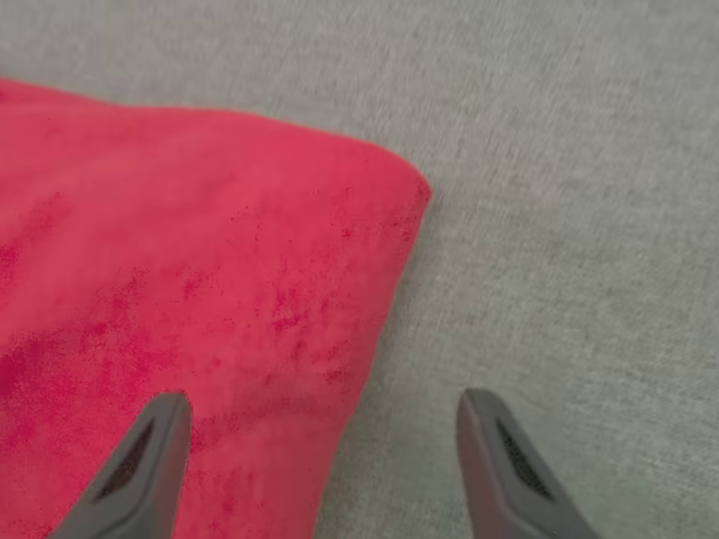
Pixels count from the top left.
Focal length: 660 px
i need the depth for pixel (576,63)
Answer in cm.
21.0cm

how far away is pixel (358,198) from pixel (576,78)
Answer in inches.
3.6in

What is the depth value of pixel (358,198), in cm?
15.9cm

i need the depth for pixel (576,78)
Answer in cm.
20.8cm

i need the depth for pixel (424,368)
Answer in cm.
18.1cm

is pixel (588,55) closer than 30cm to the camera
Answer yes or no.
Yes

